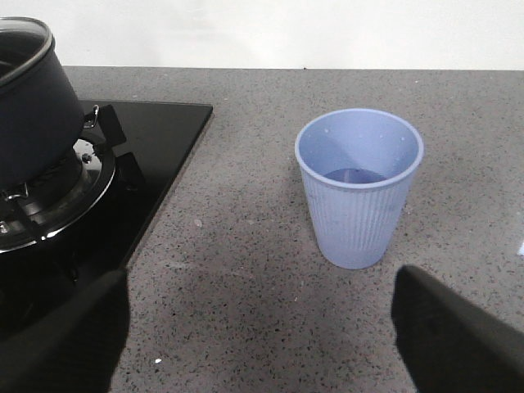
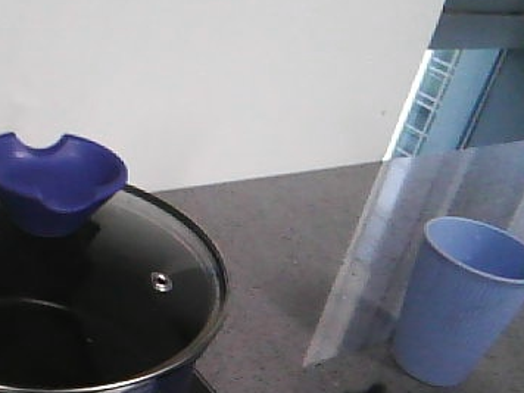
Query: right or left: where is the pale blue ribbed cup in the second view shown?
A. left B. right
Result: B.
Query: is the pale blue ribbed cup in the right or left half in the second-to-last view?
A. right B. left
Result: A.
